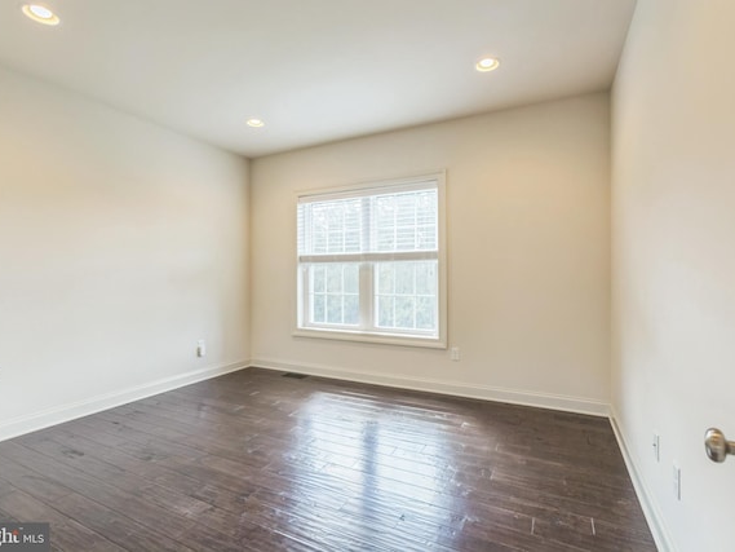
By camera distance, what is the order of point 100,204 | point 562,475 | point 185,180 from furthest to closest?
point 185,180
point 100,204
point 562,475

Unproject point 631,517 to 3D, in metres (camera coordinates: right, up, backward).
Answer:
(1.29, -1.18, -1.82)

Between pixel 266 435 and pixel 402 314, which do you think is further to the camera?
pixel 402 314

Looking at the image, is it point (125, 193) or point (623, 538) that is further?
point (125, 193)

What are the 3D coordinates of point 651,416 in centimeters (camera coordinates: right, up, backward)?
(140, -69, -183)

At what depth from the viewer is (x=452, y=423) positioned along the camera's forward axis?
9.81 feet

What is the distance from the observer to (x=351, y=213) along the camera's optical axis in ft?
14.1

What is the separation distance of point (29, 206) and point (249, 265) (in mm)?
2320

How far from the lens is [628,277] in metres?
2.41

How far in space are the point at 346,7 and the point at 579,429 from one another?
3288 millimetres

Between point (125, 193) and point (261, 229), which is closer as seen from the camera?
point (125, 193)

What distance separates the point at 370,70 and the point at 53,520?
3.29 m

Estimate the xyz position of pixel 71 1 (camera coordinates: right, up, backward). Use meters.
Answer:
(-1.65, 1.53, -2.12)

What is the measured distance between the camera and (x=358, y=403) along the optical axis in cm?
347

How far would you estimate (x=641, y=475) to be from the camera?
2.00 m

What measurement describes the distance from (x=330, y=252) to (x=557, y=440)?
2.92 meters

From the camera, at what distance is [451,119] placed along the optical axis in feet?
12.1

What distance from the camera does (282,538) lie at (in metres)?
1.72

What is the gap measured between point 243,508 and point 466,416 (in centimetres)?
189

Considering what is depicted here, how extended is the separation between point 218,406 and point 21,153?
252cm

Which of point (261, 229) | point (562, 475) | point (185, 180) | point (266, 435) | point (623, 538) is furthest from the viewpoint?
point (261, 229)

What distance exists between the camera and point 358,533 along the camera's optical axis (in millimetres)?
1748

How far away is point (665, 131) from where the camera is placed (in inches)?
62.4
